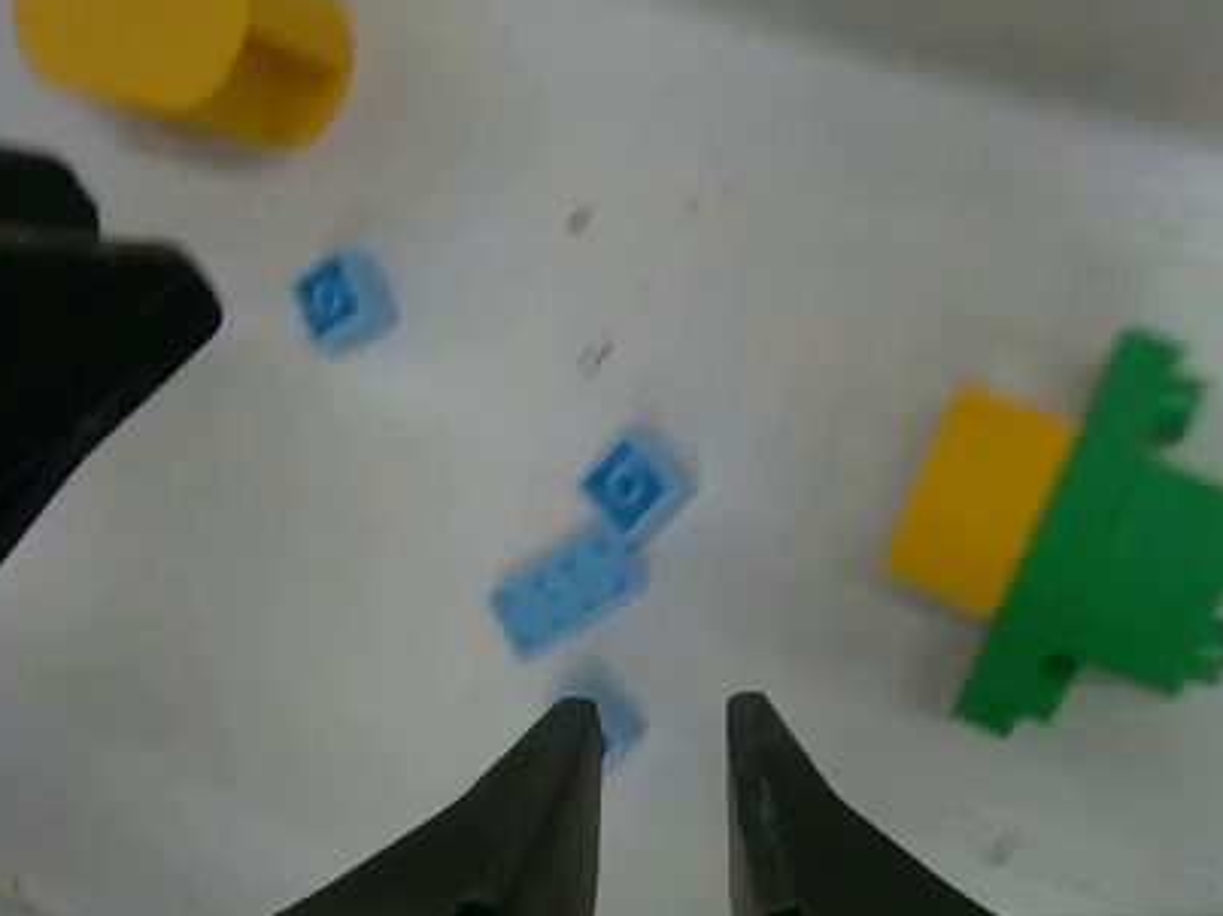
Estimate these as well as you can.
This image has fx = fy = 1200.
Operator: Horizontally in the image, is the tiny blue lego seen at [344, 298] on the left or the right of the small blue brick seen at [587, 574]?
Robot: left
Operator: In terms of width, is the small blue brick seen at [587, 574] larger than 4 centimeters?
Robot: no
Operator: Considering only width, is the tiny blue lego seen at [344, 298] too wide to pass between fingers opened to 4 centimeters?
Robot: no
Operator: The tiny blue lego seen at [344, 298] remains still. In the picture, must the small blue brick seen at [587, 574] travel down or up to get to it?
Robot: up
